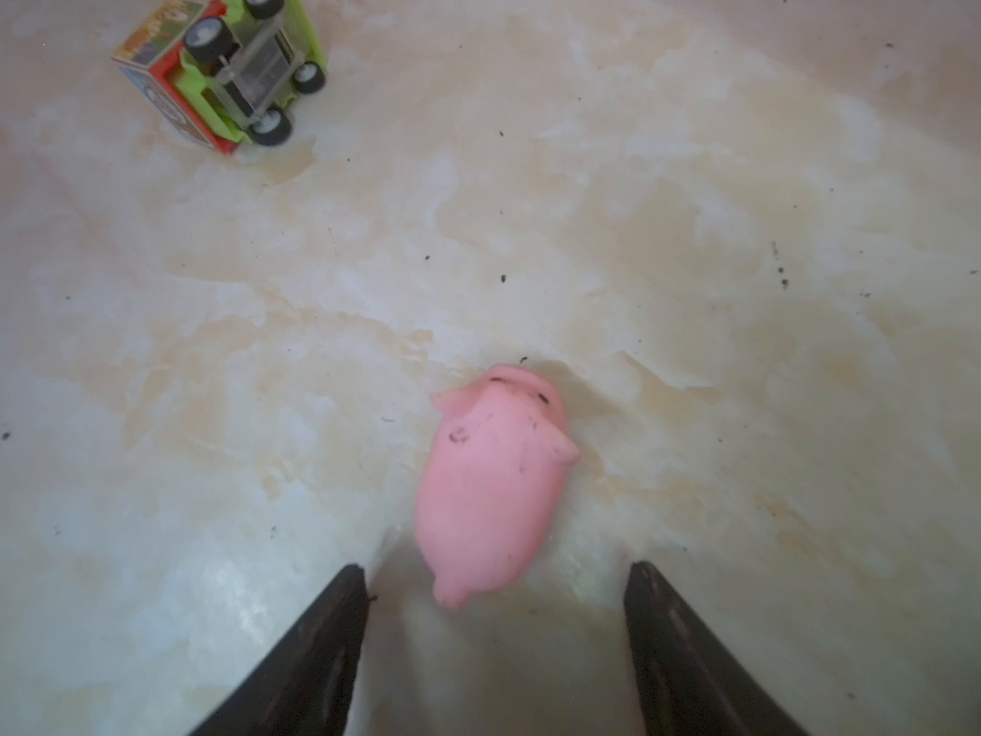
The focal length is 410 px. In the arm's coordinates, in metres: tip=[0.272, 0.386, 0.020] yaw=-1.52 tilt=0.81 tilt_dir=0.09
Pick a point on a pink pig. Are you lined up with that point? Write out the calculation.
Pink pig: at (504, 451)
Going straight down, the gripper lands at: (494, 589)
Gap right in the image ~ 0.003 m
Gap up in the image ~ 0.026 m
Image right, in the arm's axes = (cos(yaw), sin(yaw)) = (cos(-1.52), sin(-1.52)) = (0.051, -0.999)
Image up, in the arm's axes = (-sin(yaw), cos(yaw)) = (0.999, 0.051)
Move = gap right * image right + gap up * image up = 0.003 * (0.051, -0.999) + 0.026 * (0.999, 0.051) = (0.026, -0.002) m
New position = tip + move = (0.272, 0.386) + (0.026, -0.002) = (0.298, 0.384) m
Length of the move = sqrt(0.026**2 + (-0.002)**2) = 0.026 m
Lined up (within 0.02 m)? 0.026 >= 0.02, so no
